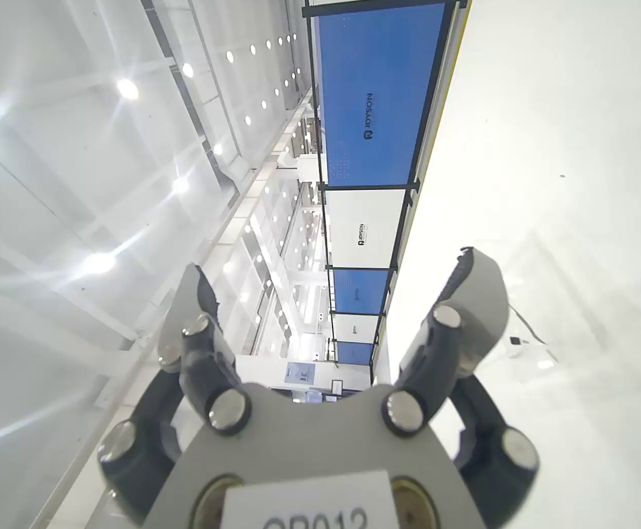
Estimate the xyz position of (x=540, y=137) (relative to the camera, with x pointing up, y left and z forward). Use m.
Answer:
(0.104, -0.180, 0.179)

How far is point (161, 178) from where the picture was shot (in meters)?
3.59

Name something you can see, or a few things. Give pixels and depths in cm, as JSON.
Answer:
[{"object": "printed label", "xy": [304, 500], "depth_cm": 4.6}]

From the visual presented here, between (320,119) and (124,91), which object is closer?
(320,119)

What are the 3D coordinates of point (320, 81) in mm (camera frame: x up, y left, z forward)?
(1523, -8, 1841)

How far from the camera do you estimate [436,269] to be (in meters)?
0.40

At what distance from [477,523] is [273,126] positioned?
292.20 inches

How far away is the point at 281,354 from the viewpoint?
260.17 inches

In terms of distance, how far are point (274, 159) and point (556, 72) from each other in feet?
21.75

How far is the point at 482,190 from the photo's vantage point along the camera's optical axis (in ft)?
0.86

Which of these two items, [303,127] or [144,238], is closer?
[144,238]

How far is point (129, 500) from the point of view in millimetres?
57

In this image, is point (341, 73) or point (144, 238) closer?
point (341, 73)

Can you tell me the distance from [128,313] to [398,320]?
428.5 centimetres

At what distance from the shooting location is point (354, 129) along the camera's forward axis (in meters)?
2.08

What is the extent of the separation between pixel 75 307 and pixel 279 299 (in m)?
4.27

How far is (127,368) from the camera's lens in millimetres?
3663

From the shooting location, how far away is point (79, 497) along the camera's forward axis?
9.386ft
